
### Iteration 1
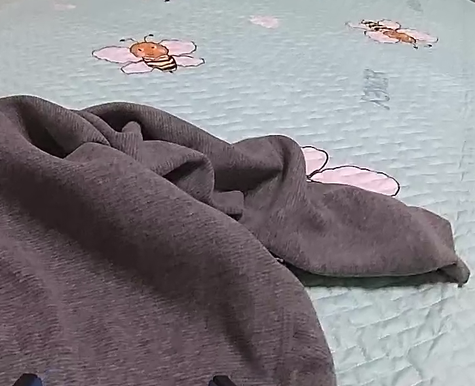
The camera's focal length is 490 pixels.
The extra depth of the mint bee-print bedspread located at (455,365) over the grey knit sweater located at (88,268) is 59 mm.
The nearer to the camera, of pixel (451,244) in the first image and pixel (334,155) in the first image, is pixel (451,244) in the first image.

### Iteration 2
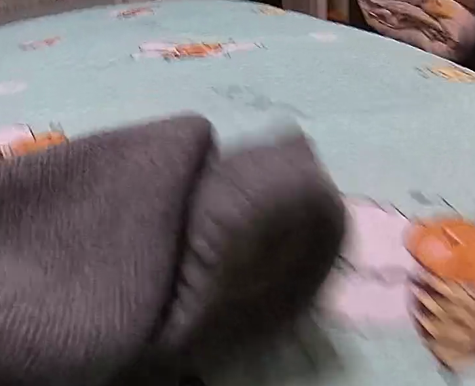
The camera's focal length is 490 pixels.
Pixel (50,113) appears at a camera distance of 455 mm.

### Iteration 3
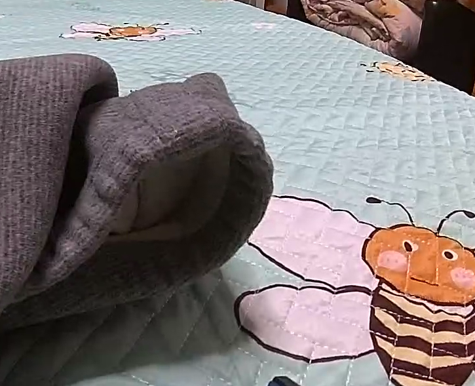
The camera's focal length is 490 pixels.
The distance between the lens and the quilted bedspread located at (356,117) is 391 mm.

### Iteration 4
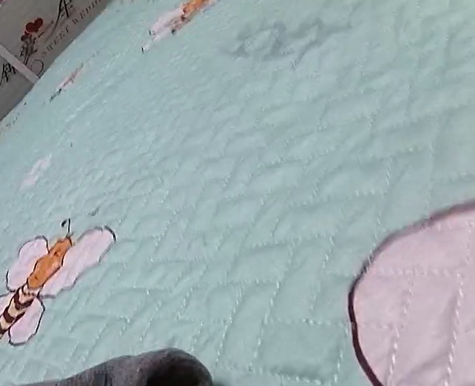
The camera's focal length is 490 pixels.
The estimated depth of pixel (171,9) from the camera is 570 mm.
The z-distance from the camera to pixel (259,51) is 281 mm.
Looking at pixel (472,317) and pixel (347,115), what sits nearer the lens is pixel (472,317).
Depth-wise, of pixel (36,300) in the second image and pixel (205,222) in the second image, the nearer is pixel (36,300) in the second image.
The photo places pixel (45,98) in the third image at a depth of 124 mm.

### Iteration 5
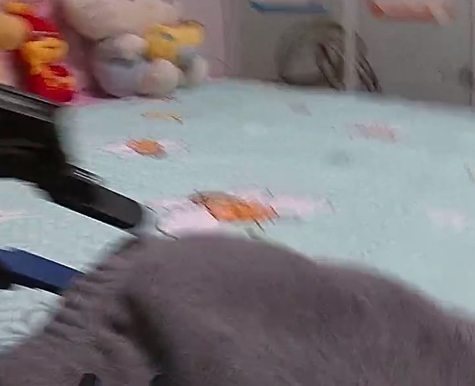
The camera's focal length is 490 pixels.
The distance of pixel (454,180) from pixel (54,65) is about 1116 mm.
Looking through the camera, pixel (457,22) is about 2112 mm away.
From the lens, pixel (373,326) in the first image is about 336 mm away.
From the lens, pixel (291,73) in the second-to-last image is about 234 mm away.
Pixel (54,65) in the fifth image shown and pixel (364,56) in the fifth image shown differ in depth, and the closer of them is pixel (54,65) in the fifth image shown.
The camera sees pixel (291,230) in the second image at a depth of 136 mm.
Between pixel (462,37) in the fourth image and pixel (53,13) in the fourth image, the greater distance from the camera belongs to pixel (53,13) in the fourth image.
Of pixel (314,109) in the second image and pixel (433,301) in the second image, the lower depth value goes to pixel (433,301) in the second image.
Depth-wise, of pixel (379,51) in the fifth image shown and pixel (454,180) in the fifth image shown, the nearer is pixel (454,180) in the fifth image shown.
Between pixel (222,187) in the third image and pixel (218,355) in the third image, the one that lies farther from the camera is pixel (218,355) in the third image.
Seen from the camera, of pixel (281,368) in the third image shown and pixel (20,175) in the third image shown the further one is pixel (281,368) in the third image shown.
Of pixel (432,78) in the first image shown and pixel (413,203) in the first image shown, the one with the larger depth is pixel (432,78) in the first image shown.
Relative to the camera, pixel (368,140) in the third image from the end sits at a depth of 346 mm.
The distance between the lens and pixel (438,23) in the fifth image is 2161 mm.
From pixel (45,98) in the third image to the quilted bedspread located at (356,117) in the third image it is 309 mm.
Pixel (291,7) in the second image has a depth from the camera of 2976 mm.
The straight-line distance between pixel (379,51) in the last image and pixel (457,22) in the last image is 441 mm.
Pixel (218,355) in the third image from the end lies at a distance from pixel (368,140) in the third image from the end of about 236 mm.
